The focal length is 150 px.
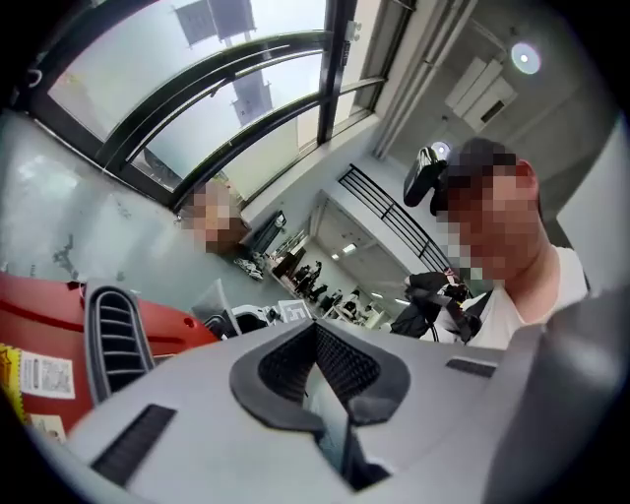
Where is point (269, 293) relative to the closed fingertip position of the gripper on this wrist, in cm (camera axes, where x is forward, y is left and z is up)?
(192.1, 65.4, -56.5)

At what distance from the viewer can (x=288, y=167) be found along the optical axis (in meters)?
2.31

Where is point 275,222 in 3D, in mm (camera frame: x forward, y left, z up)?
(2632, 716, 505)

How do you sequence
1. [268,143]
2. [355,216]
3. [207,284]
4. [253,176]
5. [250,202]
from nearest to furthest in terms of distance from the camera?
1. [207,284]
2. [268,143]
3. [253,176]
4. [250,202]
5. [355,216]

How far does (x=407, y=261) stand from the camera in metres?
3.48

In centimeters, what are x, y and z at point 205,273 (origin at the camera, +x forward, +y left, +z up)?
(102.7, 87.1, -18.0)

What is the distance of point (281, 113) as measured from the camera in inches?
53.79

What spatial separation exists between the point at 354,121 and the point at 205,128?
311.1 centimetres

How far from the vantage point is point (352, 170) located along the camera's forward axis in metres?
3.83

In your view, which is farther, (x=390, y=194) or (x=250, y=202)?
(x=390, y=194)

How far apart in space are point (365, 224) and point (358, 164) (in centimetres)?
191.4

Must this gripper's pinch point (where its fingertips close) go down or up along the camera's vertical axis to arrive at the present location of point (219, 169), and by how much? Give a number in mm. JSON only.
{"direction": "up", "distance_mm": 914}

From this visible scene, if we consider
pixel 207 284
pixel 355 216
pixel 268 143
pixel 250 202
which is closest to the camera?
pixel 207 284

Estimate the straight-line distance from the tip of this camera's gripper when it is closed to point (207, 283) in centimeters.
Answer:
116.4

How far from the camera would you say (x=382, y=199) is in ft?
12.46

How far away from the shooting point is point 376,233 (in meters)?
3.49

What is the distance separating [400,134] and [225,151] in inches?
177.10

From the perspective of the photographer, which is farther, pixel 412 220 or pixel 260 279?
pixel 412 220

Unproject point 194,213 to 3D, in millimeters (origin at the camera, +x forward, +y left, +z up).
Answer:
(1439, 1405, 440)

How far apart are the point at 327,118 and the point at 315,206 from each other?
7.888ft

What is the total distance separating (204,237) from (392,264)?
484.8 cm

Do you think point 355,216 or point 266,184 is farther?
point 355,216

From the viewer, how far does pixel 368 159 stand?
3964 millimetres

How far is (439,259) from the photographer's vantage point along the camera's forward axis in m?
3.75

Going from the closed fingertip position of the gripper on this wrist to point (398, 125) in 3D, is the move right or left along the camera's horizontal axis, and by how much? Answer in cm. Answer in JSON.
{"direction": "right", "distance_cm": 211.6}

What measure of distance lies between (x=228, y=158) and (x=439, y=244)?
5.41 meters

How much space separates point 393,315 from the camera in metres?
6.61
